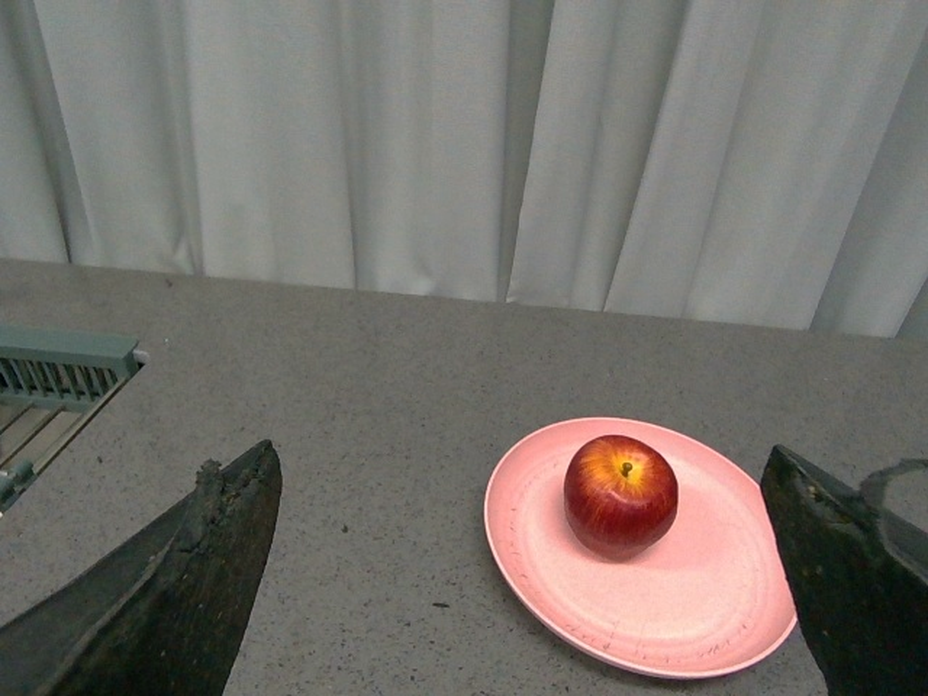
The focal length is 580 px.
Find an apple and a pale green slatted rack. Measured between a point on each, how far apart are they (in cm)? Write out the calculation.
Apple: at (619, 495), depth ≈ 38.7 cm
Pale green slatted rack: at (58, 371), depth ≈ 63.5 cm
Offset in the image plane ≈ 55.8 cm
Depth offset = 63.5 - 38.7 = 24.8 cm
Distance = √(offset in the image plane² + depth offset²) = √(55.8² + 24.8²) = 61.1 cm
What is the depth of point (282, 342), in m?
0.65
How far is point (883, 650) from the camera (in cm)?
7.4
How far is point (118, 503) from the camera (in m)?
0.45
